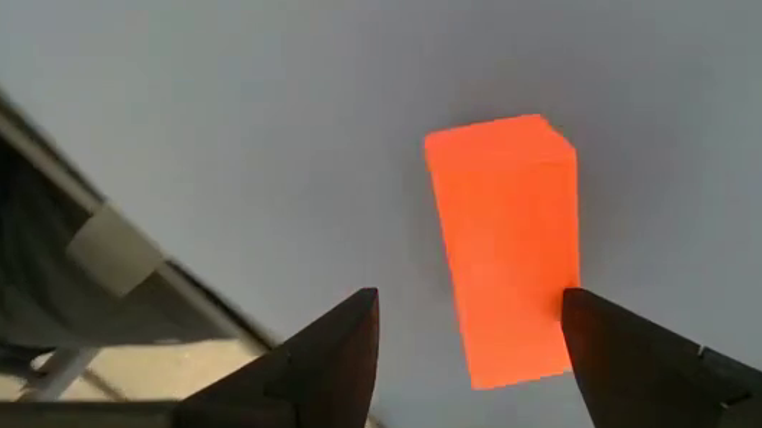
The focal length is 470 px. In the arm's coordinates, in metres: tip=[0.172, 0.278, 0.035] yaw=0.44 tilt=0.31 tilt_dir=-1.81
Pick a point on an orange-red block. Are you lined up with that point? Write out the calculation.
Orange-red block: pixel (507, 245)
Spot straight below the gripper: (471, 304)
Gap right in the image ≈ 0.007 m
Gap up in the image ≈ 0.015 m
Image right, in the arm's axes = (cos(yaw), sin(yaw)) = (cos(0.44), sin(0.44)) = (0.905, 0.426)
Image up, in the arm's axes = (-sin(yaw), cos(yaw)) = (-0.426, 0.905)
Move = gap right * image right + gap up * image up = 0.007 * (0.905, 0.426) + 0.015 * (-0.426, 0.905) = (0.000, 0.017) m
New position = tip + move = (0.172, 0.278) + (0.000, 0.017) = (0.172, 0.295) m
Distance to move = sqrt(0.000^2 + 0.017^2) = 0.017 m
Lined up (within 0.02 m)? 0.017 < 0.02, so yes
